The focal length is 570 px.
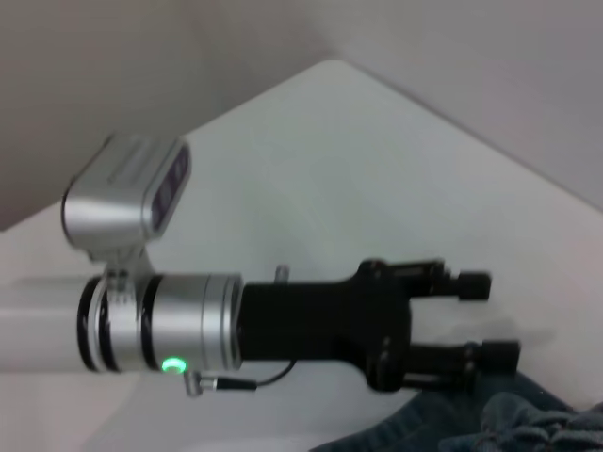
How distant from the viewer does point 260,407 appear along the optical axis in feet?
1.416

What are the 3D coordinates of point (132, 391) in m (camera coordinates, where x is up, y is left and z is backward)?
(-0.136, 0.146, -0.478)

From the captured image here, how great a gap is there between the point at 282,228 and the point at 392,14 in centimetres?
25.3

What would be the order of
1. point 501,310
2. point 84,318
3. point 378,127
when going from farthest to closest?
1. point 378,127
2. point 501,310
3. point 84,318

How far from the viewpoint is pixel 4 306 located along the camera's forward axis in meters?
0.302

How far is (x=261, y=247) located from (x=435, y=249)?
166 millimetres

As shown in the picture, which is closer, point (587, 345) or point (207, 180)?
point (587, 345)

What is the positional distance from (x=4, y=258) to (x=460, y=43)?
543mm

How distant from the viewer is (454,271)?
1.532 feet

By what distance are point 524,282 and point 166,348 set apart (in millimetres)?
279

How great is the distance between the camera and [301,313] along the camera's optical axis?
11.89 inches

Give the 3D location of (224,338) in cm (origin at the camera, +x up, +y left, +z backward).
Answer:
(-5.8, 4.4, -29.9)

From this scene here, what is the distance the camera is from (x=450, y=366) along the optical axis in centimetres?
29.4

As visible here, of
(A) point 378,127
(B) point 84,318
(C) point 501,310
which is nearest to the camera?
(B) point 84,318

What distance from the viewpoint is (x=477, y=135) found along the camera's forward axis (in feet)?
1.906

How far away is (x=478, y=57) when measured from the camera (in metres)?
0.511

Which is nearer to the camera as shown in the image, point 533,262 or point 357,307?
point 357,307

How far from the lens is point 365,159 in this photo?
0.601 m

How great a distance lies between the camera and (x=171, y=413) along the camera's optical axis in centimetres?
45.1

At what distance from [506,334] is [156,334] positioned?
252 millimetres

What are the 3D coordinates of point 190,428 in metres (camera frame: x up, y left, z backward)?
(-0.153, 0.089, -0.436)

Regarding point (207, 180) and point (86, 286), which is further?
point (207, 180)

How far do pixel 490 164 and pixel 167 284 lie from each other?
35.0cm
